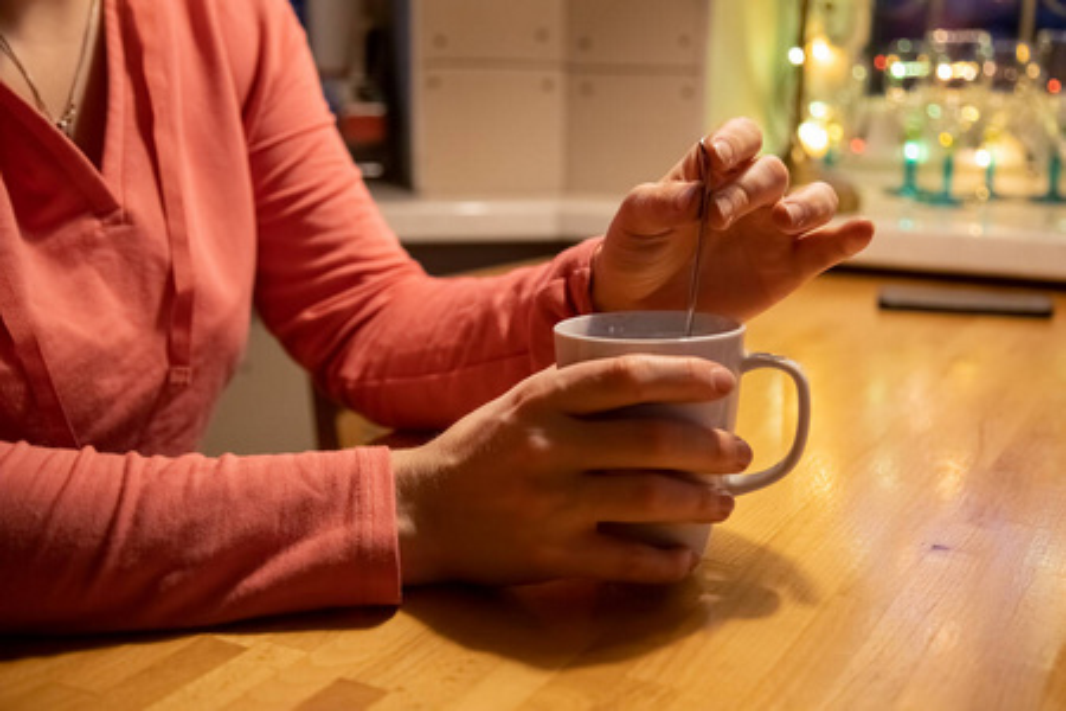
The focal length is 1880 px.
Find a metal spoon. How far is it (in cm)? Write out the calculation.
Pixel: (700, 238)
Edge pixels: (688, 337), (702, 138)
Size in pixels = √((702 − 688)² + (337 − 138)²) = 199 px
Physical size ≈ 9.5 cm
Depth = focal length × physical size ÷ size in pixels = 1880 × 9.5 ÷ 199 = 89.7 cm
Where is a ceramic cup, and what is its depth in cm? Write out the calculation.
Pixel: (707, 413)
Edge pixels: (621, 311), (761, 487)
Size in pixels = √((761 − 621)² + (487 − 311)²) = 225 px
Physical size ≈ 10.0 cm
Depth = focal length × physical size ÷ size in pixels = 1880 × 10.0 ÷ 225 = 83.6 cm
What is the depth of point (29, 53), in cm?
109.4
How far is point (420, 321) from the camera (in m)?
1.158
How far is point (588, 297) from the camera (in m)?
1.028
